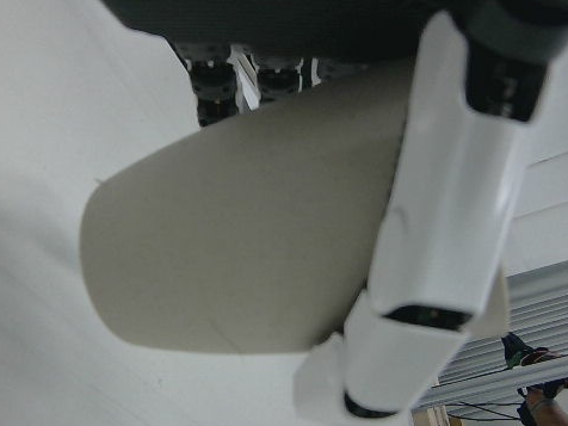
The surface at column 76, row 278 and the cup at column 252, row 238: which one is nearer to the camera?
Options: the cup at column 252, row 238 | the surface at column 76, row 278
the cup at column 252, row 238
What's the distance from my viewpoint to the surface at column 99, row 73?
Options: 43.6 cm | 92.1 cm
43.6 cm
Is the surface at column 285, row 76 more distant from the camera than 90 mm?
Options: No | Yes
Yes
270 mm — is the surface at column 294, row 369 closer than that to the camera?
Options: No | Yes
No
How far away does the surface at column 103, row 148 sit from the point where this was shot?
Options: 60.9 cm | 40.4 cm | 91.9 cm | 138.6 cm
40.4 cm
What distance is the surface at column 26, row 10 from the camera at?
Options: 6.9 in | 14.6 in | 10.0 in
14.6 in
